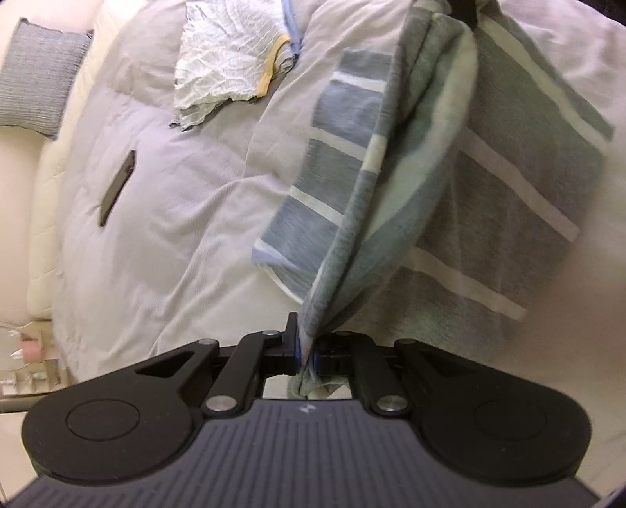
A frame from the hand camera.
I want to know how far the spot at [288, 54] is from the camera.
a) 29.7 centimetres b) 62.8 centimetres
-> a
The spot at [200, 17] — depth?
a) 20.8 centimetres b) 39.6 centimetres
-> b
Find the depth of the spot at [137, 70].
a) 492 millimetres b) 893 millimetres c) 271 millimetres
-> a
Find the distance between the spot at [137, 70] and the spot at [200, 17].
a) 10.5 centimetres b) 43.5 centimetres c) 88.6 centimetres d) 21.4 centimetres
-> d
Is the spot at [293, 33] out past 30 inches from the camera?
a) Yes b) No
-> b
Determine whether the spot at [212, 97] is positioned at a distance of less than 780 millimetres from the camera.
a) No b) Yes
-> b
